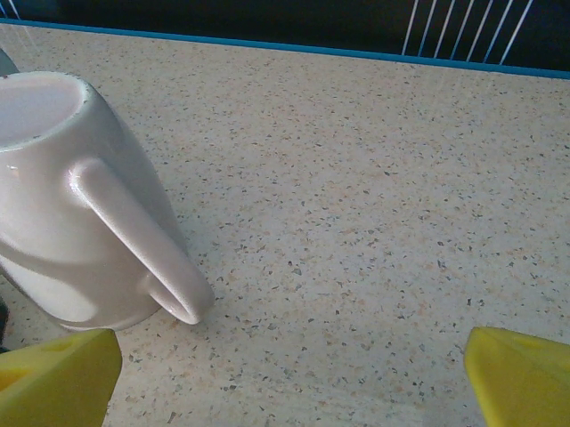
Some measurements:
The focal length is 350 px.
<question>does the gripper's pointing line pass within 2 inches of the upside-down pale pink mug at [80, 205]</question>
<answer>Nope.</answer>
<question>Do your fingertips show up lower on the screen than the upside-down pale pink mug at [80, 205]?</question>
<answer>Yep.</answer>
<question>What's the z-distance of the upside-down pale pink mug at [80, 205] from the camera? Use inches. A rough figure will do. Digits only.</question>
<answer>5</answer>
